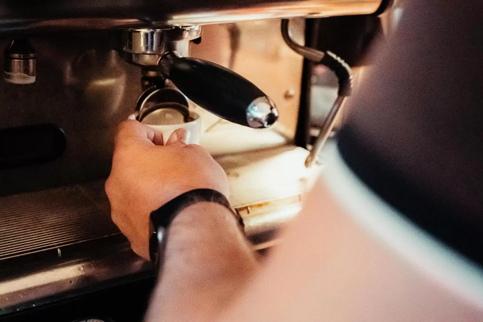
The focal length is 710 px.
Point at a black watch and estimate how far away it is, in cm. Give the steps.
Pixel: (174, 210)
Endpoints: (149, 239), (218, 191)
Size in the image = √((218 − 149)² + (239 − 191)²) = 84 px
True size ≈ 7.2 cm
Depth = focal length × true size ÷ size in the image = 710 × 7.2 ÷ 84 = 60.9 cm
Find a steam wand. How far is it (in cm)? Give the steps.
Pixel: (342, 92)
Endpoints: (288, 20), (316, 161)
Size in the image = √((316 − 288)² + (161 − 20)²) = 144 px
True size ≈ 17.7 cm
Depth = focal length × true size ÷ size in the image = 710 × 17.7 ÷ 144 = 87.3 cm
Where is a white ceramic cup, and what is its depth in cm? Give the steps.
Pixel: (187, 125)
Endpoints: (147, 125), (201, 128)
Size in the image = √((201 − 147)² + (128 − 125)²) = 54 px
True size ≈ 5.9 cm
Depth = focal length × true size ÷ size in the image = 710 × 5.9 ÷ 54 = 77.6 cm
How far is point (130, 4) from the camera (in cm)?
64.0
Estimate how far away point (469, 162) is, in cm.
43.1
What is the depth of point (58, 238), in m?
0.711
